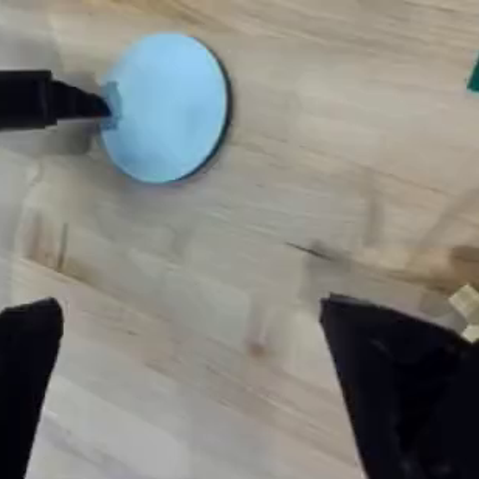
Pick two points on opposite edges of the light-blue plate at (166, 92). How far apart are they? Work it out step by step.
Physical size ≈ 11.3 cm
Edge pixels: (165, 34), (165, 182)
Size in the image = 182 - 34 = 148 px
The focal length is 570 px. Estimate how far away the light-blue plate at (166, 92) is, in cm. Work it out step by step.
Distance = focal length · physical size / size in the image = 570 · 11.3 / 148 = 43.5 cm
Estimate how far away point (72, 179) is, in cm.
49.7
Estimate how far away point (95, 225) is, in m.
0.49
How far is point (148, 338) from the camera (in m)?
0.47
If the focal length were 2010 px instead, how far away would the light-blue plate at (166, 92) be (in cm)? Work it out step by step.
Distance = focal length · physical size / size in the image = 2010 · 11.3 / 148 = 153.5 cm
